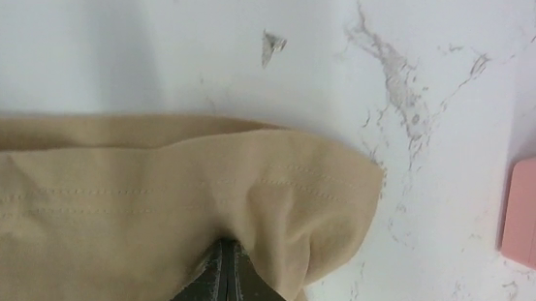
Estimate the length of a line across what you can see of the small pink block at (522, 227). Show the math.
True size ≈ 5.8 cm
Endpoints: (522, 161), (522, 263)
Apparent size = 263 - 161 = 102 px
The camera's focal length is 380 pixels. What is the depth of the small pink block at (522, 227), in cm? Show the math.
Distance from the camera = focal length * true size / apparent size = 380 * 5.8 / 102 = 21.6 cm
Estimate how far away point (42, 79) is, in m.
0.118
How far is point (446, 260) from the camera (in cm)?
21.1
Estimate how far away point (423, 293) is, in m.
0.212
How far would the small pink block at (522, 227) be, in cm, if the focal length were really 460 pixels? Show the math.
Distance from the camera = focal length * true size / apparent size = 460 * 5.8 / 102 = 26.2 cm
